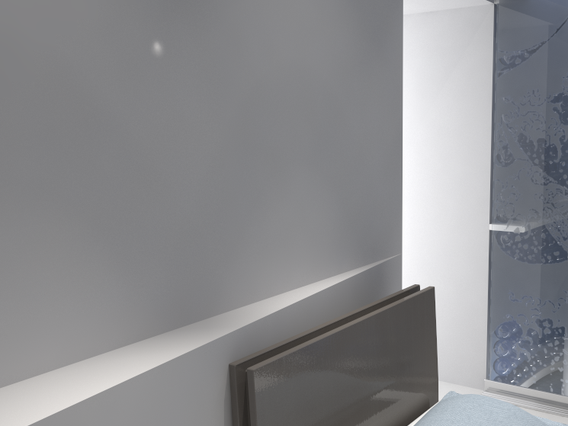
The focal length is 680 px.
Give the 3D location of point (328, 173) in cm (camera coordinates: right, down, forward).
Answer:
(15, -13, 225)

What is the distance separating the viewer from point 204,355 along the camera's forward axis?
1606 mm

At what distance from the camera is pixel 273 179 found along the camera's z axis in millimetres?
2013

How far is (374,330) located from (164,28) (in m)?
1.10

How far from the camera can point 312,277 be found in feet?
7.25

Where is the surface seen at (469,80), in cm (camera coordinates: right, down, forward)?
(95, -68, 344)

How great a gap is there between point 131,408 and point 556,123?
2.54 meters

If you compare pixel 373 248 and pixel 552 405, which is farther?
pixel 552 405

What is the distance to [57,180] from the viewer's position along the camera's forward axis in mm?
1436

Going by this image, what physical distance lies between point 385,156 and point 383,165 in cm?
4

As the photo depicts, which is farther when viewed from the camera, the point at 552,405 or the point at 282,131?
the point at 552,405

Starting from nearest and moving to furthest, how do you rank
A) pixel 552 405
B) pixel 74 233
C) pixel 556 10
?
pixel 74 233 → pixel 556 10 → pixel 552 405

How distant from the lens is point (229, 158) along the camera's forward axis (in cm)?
186

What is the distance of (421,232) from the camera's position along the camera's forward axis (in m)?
3.70

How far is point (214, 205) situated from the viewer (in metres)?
1.82

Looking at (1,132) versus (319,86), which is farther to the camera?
(319,86)

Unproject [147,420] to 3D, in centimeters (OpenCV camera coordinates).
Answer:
(-29, 44, 144)

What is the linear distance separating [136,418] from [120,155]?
0.58 meters

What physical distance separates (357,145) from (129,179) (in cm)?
102

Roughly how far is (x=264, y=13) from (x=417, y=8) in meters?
1.72

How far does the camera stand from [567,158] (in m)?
3.17

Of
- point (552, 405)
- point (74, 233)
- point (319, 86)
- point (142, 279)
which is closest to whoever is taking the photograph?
point (74, 233)

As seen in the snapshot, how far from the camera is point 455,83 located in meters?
3.49
